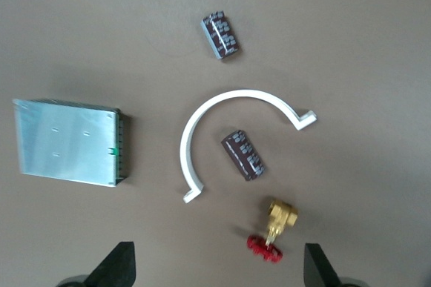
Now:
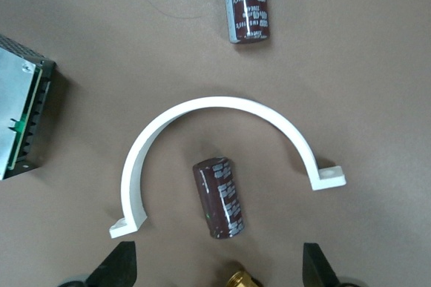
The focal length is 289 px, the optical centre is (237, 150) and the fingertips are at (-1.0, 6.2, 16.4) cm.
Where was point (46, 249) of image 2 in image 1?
[148, 226]
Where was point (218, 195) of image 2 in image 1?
[241, 152]
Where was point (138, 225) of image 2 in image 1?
[200, 190]
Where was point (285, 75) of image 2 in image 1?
[258, 66]
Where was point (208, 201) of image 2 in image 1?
[236, 158]
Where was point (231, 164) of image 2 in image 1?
[243, 132]
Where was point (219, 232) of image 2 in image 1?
[251, 176]
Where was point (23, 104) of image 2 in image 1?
[114, 138]
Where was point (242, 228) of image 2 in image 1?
[263, 169]
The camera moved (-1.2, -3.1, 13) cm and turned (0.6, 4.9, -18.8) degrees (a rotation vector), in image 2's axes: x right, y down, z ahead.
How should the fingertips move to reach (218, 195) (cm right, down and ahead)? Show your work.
Match in image 1: (241, 152)
Lens distortion: small
With the camera's turn undone = (241, 152) rotated by (-0.6, -4.9, 18.8) degrees = (215, 152)
Parallax in y = 152 - 195 = -43 px
Pixels from centre = 152 - 150 = 2 px
Depth = (focal length × move down - pixels from centre × move ahead) / parallax = (289 × (-3.1) - 2 × 13) / (-43) = (-895.9 - 26) / (-43) = -921.9 / (-43) = 21.4 cm
Right of the camera = (x - centre x) × depth / focal length = (218 - 237) × 21.4 / 289 = -1.4 cm
Down from the camera = (y - centre y) × depth / focal length = (195 - 150) × 21.4 / 289 = 3.3 cm
Offset = (right, down, depth) - fingertips = (-1.4, 3.3, 21.4) - (-1.0, 6.2, 16.4) = (-0.4, -2.9, 5.0) cm
Between the fingers? no
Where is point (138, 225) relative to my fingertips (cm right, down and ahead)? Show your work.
Match in image 1: (200, 190)
Lens distortion: small
With the camera's turn undone = (200, 190) rotated by (-0.6, -4.9, 18.8) degrees = (163, 175)
Parallax in y = 175 - 225 = -50 px
Pixels from centre = 175 - 150 = 25 px
Depth = (focal length × move down - pixels from centre × move ahead) / parallax = (289 × (-3.1) - 25 × 13) / (-50) = (-895.9 - 325) / (-50) = -1220.9 / (-50) = 24.4 cm
Right of the camera = (x - centre x) × depth / focal length = (138 - 237) × 24.4 / 289 = -8.4 cm
Down from the camera = (y - centre y) × depth / focal length = (225 - 150) × 24.4 / 289 = 6.3 cm
Offset = (right, down, depth) - fingertips = (-8.4, 6.3, 24.4) - (-1.0, 6.2, 16.4) = (-7.4, 0.1, 8.0) cm
Between the fingers? no
